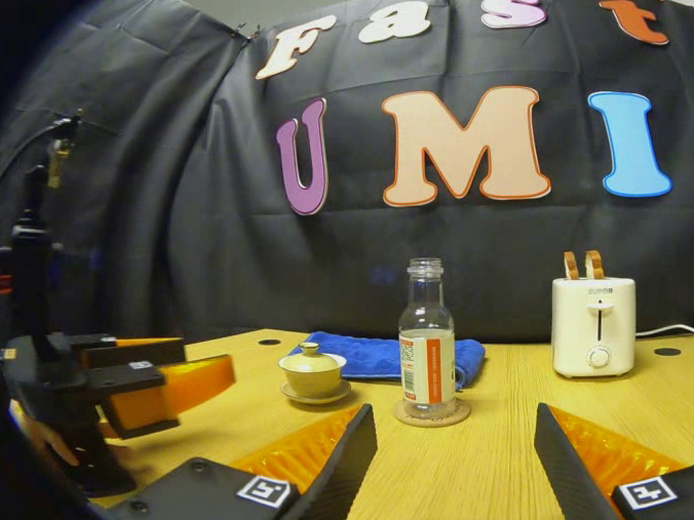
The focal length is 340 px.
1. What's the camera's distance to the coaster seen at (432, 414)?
about 355 mm
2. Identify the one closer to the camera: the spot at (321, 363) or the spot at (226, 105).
the spot at (321, 363)
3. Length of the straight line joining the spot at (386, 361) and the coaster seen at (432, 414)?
about 192 mm
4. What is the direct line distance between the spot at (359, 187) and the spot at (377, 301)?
about 330 mm
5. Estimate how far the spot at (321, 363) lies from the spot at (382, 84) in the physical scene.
about 808 mm
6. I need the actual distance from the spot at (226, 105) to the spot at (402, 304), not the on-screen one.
about 910 mm
